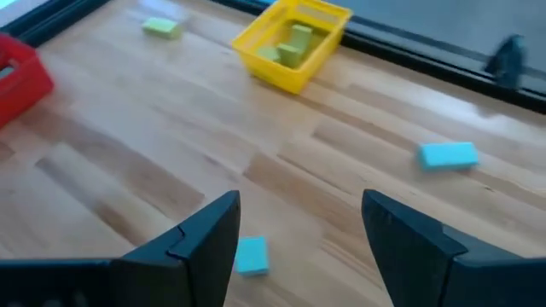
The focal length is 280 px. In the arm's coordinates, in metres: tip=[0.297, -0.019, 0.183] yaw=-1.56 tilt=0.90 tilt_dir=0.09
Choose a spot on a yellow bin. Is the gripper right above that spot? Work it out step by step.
Yellow bin: pixel (316, 13)
Where the gripper would land: (309, 275)
Gap right in the picture ≈ 0.032 m
Gap up in the picture ≈ 0.385 m
Picture right, in the arm's axes = (cos(yaw), sin(yaw)) = (cos(-1.56), sin(-1.56)) = (0.011, -1.000)
Picture up, in the arm's axes = (-sin(yaw), cos(yaw)) = (1.000, 0.011)
Move = gap right × picture right + gap up × picture up = 0.032 × (0.011, -1.000) + 0.385 × (1.000, 0.011) = (0.385, -0.028) m
Target = tip + move = (0.297, -0.019) + (0.385, -0.028) = (0.682, -0.047) m
Length of the move = √(0.385² + (-0.028)²) = 0.386 m
Lined up (within 0.02 m)? 0.386 ≥ 0.02, so no
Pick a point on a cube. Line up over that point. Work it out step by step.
Cube: pixel (251, 255)
Where the gripper would land: (309, 275)
Gap right in the picture ≈ -0.055 m
Gap up in the picture ≈ 0.014 m
Picture right, in the arm's axes = (cos(yaw), sin(yaw)) = (cos(-1.56), sin(-1.56)) = (0.011, -1.000)
Picture up, in the arm's axes = (-sin(yaw), cos(yaw)) = (1.000, 0.011)
Move = gap right × picture right + gap up × picture up = -0.055 × (0.011, -1.000) + 0.014 × (1.000, 0.011) = (0.013, 0.055) m
Target = tip + move = (0.297, -0.019) + (0.013, 0.055) = (0.310, 0.036) m
Length of the move = √(0.013² + 0.055²) = 0.057 m
Lined up to begin with (within 0.02 m)? 0.057 ≥ 0.02, so no
